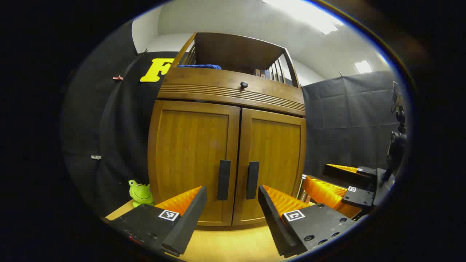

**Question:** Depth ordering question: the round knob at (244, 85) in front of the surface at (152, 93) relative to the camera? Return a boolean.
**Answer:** true

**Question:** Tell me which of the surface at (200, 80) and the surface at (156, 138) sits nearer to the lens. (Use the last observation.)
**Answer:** the surface at (156, 138)

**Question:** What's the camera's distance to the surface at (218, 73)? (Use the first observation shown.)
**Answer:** 14.6 inches

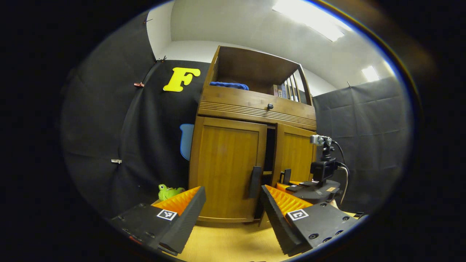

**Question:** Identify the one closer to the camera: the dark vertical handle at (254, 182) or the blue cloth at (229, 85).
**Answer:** the dark vertical handle

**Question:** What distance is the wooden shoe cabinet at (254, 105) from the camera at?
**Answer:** 18.4 inches

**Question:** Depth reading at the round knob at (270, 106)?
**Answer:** 17.9 inches

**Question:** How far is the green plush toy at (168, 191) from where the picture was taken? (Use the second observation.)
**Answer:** 17.2 inches

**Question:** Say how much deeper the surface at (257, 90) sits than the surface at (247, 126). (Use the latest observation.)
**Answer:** 18.5 inches

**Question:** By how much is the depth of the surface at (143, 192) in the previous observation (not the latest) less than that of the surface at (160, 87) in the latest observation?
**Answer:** 18.7 inches

